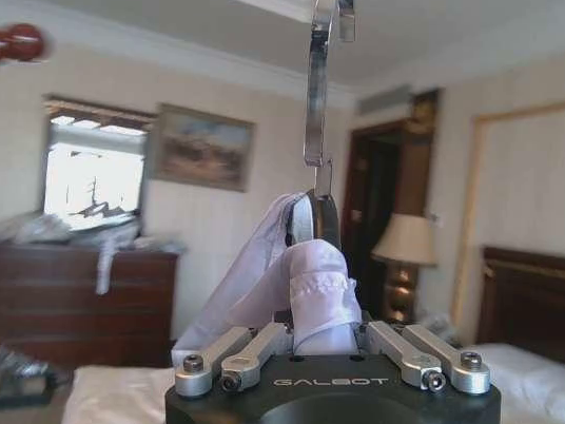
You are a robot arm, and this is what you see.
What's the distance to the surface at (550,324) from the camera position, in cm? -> 201.8
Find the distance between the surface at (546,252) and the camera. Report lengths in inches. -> 83.6
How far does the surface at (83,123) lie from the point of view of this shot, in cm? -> 310.4
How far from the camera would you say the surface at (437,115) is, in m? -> 2.972
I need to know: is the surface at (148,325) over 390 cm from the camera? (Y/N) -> N
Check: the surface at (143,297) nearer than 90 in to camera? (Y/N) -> N
